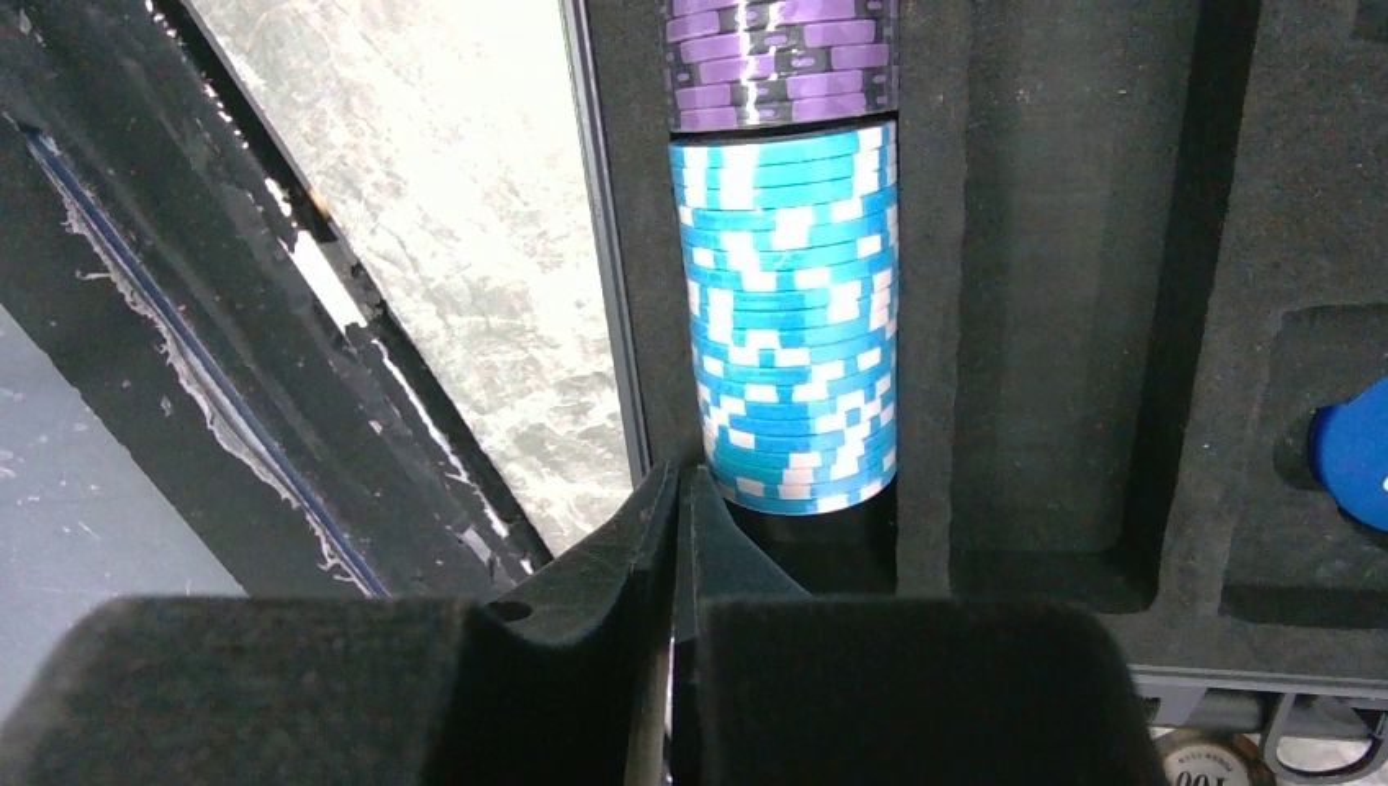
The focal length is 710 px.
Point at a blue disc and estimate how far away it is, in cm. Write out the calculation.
Position in the image: (817, 146)
Edges: (669, 159), (894, 137)
Span in pixels = √((894 − 669)² + (159 − 137)²) = 226 px
Actual span ≈ 3.7 cm
Distance from the camera = focal length × actual span ÷ span in pixels = 710 × 3.7 ÷ 226 = 11.6 cm
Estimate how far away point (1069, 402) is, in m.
0.151
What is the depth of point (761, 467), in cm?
13.2
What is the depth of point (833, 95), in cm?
10.6
